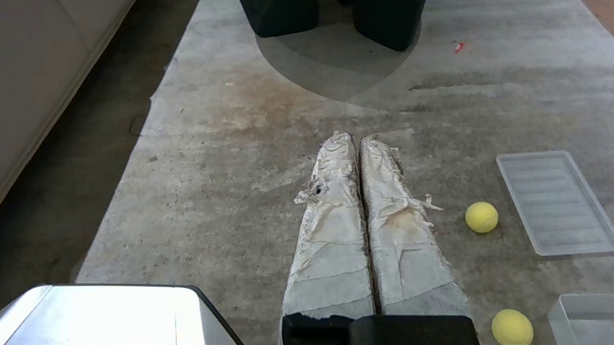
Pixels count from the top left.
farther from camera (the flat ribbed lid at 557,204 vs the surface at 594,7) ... surface at 594,7
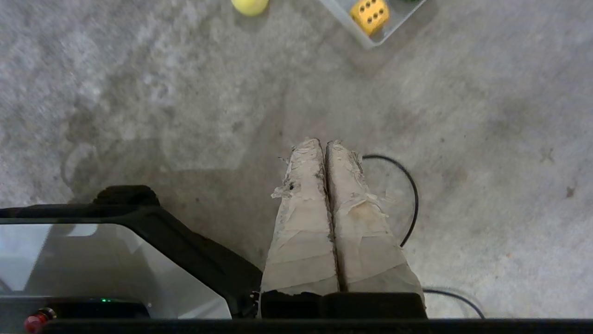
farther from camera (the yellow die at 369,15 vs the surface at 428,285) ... surface at 428,285
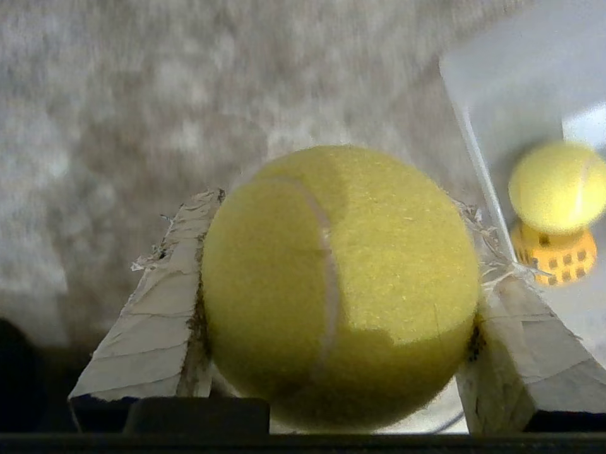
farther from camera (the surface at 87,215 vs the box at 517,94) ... surface at 87,215
